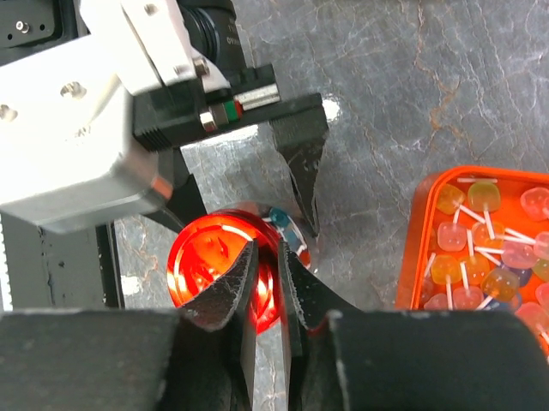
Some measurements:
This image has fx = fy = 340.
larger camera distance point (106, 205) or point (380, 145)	point (380, 145)
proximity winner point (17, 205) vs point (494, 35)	point (17, 205)
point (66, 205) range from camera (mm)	85
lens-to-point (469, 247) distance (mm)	246
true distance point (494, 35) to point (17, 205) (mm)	309
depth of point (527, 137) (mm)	244
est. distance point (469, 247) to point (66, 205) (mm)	257
